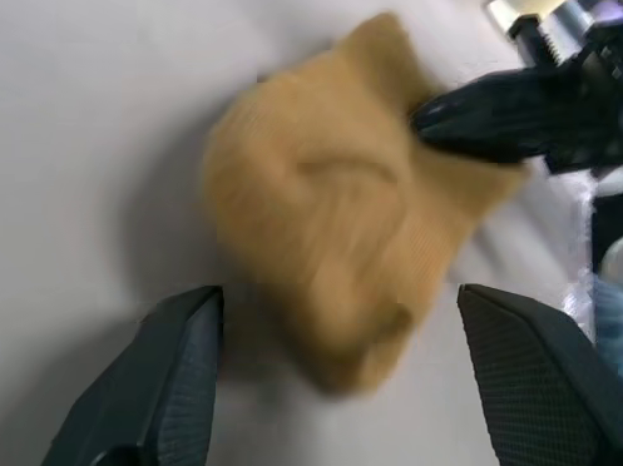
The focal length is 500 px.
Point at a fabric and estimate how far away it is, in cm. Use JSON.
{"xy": [349, 218], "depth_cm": 11.3}
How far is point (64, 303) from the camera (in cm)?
8.6
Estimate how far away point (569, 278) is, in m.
0.241
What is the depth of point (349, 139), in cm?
13.0
